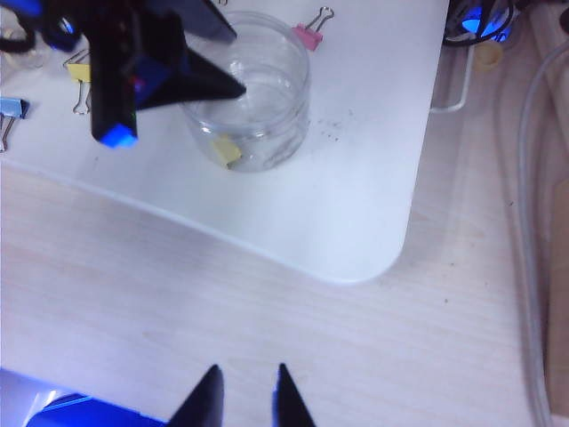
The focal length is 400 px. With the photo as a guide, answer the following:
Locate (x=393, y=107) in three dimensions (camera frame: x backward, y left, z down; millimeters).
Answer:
(-345, -88, -89)

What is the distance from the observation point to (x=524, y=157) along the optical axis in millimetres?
390

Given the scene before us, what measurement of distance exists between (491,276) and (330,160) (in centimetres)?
17.6

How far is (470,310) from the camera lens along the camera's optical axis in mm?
348

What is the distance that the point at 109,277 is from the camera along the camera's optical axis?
358 mm

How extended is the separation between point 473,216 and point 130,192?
11.88 inches

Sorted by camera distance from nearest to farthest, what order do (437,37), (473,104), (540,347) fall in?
(540,347), (437,37), (473,104)

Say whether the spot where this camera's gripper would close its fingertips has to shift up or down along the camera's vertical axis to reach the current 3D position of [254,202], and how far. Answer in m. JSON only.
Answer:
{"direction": "up", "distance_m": 0.045}

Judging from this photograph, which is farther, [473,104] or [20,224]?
[473,104]

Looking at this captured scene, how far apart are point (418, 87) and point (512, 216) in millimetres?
148

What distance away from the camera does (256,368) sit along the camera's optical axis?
333 mm

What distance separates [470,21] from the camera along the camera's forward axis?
0.405m

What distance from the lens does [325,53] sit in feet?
1.194

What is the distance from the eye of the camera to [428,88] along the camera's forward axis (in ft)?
1.152

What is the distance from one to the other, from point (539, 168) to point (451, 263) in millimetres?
133

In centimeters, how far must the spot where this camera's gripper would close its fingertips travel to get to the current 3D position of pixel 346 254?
21.5

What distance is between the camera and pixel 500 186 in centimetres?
38.5

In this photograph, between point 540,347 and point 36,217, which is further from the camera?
point 36,217

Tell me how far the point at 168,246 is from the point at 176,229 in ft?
0.055

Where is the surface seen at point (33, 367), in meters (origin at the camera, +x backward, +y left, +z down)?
(-0.334, 0.211, 0.128)

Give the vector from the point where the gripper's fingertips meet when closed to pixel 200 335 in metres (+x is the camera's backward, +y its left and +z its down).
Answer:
(-0.246, 0.066, 0.067)

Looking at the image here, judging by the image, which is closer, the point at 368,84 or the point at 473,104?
the point at 368,84

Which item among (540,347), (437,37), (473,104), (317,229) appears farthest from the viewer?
(473,104)

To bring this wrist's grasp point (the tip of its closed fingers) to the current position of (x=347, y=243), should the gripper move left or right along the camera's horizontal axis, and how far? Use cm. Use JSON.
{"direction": "right", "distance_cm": 5.3}

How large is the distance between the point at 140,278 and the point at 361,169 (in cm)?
21.3

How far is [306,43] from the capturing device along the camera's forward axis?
362 mm

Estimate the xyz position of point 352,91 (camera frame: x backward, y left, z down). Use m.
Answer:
(-0.351, -0.054, -0.105)
